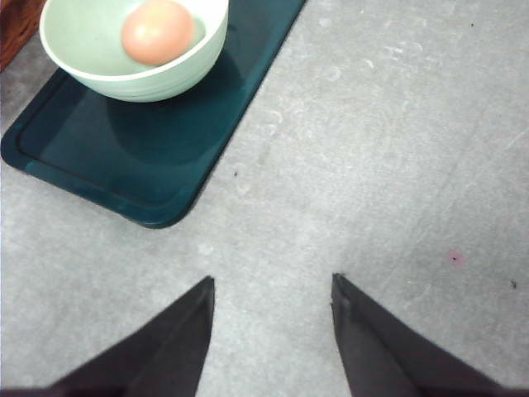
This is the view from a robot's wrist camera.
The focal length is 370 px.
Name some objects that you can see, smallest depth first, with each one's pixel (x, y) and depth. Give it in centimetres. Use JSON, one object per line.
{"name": "brown egg", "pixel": [157, 32], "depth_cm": 27.6}
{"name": "dark green tray", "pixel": [147, 164], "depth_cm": 27.7}
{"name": "light green bowl", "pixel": [83, 37], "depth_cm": 28.3}

